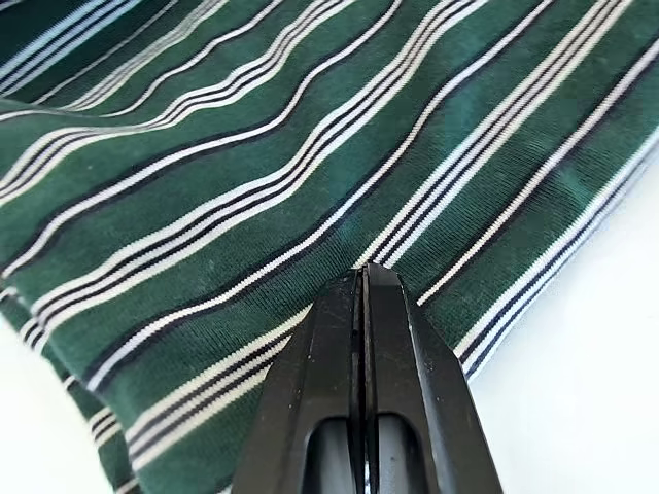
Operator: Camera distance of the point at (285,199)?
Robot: Its depth is about 4.2 in.
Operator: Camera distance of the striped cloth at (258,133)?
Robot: Its depth is about 4.7 in.
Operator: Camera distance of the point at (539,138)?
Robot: Its depth is about 4.1 in.
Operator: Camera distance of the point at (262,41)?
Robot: Its depth is about 5.4 in.
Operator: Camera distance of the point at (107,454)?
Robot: Its depth is about 3.4 in.
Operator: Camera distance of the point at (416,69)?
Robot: Its depth is about 4.6 in.
